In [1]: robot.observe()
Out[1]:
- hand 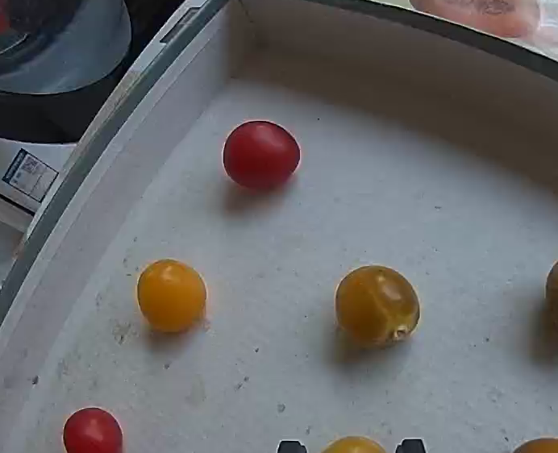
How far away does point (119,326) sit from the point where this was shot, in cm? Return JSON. {"answer_cm": 17}
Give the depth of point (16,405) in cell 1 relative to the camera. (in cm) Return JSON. {"answer_cm": 17}
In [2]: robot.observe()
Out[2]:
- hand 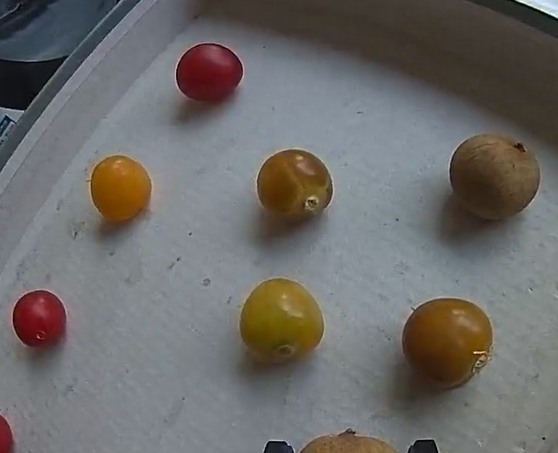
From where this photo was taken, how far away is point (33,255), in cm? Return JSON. {"answer_cm": 19}
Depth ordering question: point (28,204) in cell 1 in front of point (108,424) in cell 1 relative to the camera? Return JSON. {"answer": false}
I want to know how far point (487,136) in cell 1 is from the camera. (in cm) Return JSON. {"answer_cm": 15}
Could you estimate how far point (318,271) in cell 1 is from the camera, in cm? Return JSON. {"answer_cm": 15}
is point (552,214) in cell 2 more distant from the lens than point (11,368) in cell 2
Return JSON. {"answer": false}
